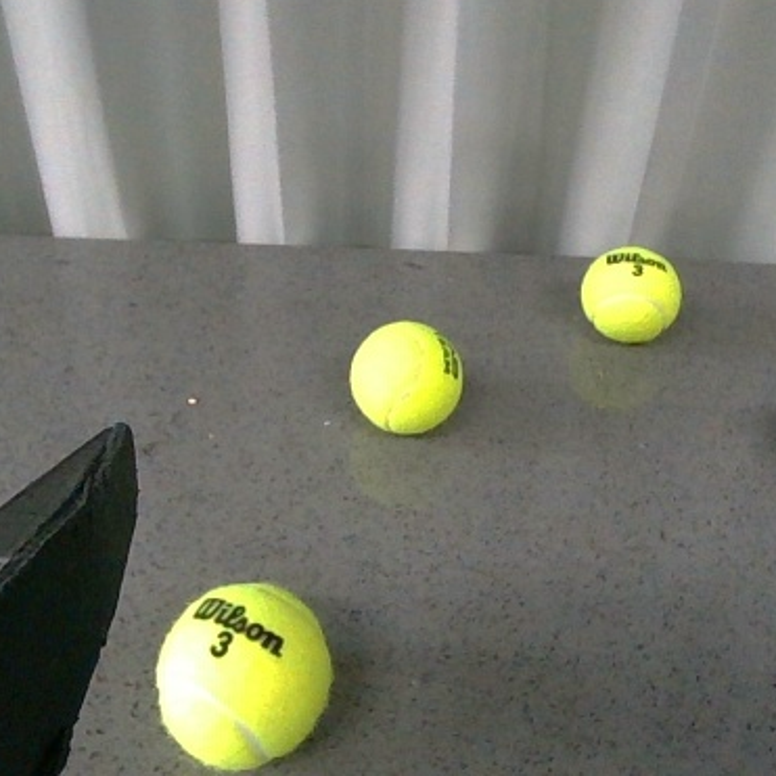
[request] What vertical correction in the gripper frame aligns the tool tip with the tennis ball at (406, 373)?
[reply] down 0.210 m
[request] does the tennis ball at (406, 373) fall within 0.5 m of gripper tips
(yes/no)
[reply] yes
